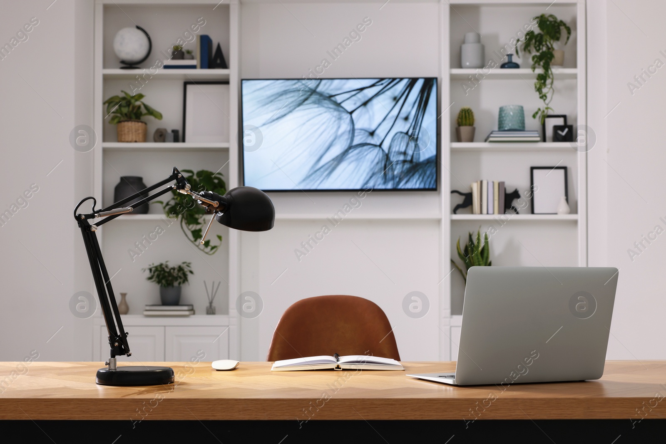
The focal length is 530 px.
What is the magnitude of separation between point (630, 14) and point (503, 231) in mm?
1429

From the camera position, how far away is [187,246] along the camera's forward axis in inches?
133

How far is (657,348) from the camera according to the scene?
2912mm

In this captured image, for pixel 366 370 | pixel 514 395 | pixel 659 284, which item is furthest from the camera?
pixel 659 284

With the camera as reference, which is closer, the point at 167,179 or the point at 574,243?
the point at 167,179

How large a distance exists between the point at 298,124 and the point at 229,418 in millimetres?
2448

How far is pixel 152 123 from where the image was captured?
11.3ft

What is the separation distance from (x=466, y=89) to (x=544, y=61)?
0.48 meters

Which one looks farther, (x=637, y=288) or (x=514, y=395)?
(x=637, y=288)

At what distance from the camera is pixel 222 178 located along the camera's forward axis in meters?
3.38

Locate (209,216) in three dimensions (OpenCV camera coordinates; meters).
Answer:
(-0.78, -0.03, 3.37)

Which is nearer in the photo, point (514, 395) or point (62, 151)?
point (514, 395)

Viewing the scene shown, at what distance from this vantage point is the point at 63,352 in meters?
2.96

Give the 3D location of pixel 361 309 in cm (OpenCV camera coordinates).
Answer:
(10, 33, 197)

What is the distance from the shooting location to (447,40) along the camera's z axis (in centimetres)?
327

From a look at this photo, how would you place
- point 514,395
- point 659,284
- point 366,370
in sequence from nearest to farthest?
1. point 514,395
2. point 366,370
3. point 659,284

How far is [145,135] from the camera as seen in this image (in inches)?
130

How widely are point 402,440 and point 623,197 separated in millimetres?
2502

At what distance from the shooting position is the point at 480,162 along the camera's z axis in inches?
134

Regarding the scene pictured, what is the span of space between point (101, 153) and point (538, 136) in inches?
105

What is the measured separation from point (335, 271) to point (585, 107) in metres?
1.85

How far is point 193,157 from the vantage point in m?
3.45

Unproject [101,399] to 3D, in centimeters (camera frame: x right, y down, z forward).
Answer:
(-46, 36, 106)
